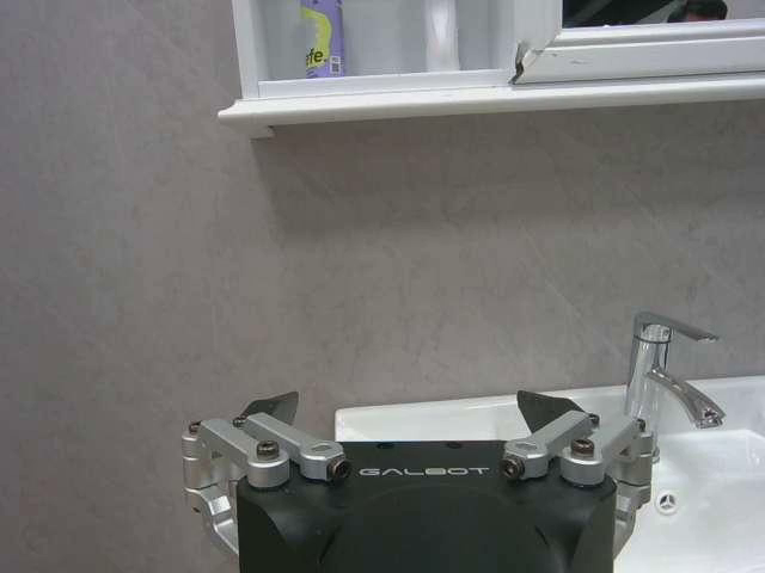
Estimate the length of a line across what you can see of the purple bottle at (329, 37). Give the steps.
Actual size ≈ 3.6 cm
Opposite edges: (309, 39), (342, 37)
Apparent size = √((342 - 309)² + (39 - 37)²) = 33 px
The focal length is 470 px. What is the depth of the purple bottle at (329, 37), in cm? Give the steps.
Depth = focal length · actual size / apparent size = 470 · 3.6 / 33 = 51.3 cm
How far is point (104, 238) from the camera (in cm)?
59.8
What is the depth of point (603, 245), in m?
0.624
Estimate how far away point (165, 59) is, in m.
0.559
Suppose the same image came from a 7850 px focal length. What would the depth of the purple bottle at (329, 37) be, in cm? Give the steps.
Depth = focal length · actual size / apparent size = 7850 · 3.6 / 33 = 856.4 cm
